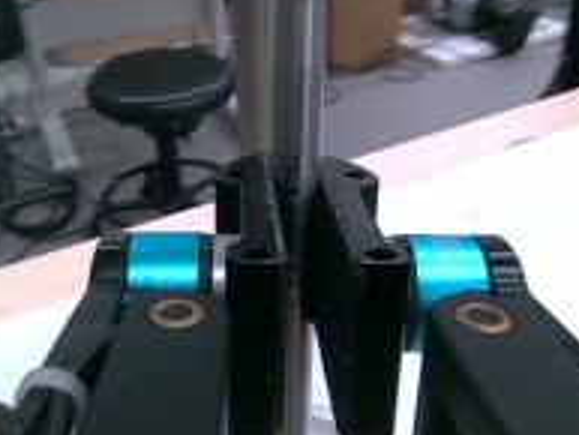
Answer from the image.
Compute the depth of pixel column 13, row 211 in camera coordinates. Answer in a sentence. Pixel column 13, row 211 has a depth from the camera of 171 centimetres.
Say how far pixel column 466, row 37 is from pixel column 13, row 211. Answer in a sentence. Pixel column 13, row 211 lies at a distance from pixel column 466, row 37 of about 192 centimetres.
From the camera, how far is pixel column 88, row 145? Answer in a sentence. From the lens, pixel column 88, row 145 is about 202 centimetres away.
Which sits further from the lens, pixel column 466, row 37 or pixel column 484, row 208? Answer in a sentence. Between pixel column 484, row 208 and pixel column 466, row 37, the one lying at greater depth is pixel column 466, row 37.
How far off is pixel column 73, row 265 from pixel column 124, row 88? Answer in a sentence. Measured point to point, pixel column 124, row 88 and pixel column 73, row 265 are 85 centimetres apart.
